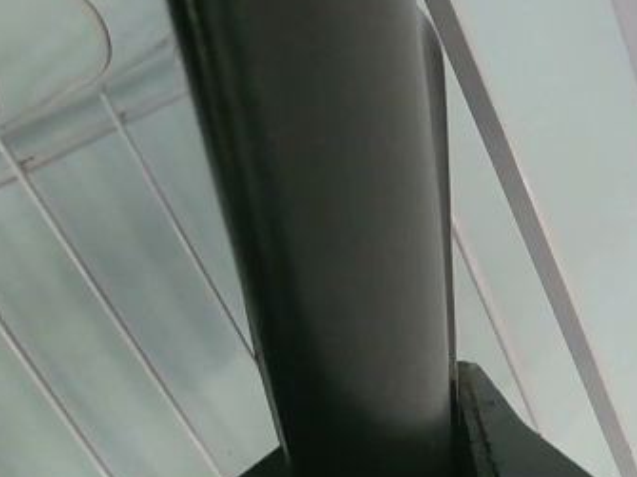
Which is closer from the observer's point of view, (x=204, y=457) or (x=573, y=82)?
(x=204, y=457)

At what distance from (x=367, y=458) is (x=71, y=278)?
0.200 m

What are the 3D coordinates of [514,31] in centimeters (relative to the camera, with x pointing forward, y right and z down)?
(33.8, 9.0, -9.5)

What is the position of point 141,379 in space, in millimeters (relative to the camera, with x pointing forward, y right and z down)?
(266, -61, 49)

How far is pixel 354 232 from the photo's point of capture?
69 mm

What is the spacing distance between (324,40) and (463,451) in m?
0.059

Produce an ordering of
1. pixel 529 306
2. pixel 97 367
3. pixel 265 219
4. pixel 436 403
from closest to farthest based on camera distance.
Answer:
1. pixel 265 219
2. pixel 436 403
3. pixel 97 367
4. pixel 529 306

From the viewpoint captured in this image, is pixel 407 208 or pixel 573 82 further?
pixel 573 82

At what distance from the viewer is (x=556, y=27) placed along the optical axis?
13.74 inches

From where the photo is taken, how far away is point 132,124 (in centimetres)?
26.3

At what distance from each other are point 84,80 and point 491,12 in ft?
0.577

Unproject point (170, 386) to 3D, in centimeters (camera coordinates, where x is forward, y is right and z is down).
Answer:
(27.1, -5.2, 5.3)

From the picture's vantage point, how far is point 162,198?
26.7 centimetres

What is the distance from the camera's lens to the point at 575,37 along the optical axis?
0.356 m

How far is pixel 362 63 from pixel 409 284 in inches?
0.91

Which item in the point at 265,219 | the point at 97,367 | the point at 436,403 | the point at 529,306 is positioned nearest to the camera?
the point at 265,219

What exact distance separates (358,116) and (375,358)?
0.92 inches

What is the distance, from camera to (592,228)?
1.197 ft

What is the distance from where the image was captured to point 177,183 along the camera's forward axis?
271 mm

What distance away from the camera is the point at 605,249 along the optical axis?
1.214 feet

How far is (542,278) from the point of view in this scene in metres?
0.350

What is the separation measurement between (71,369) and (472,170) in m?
0.182

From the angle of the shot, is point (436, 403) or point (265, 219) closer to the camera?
point (265, 219)
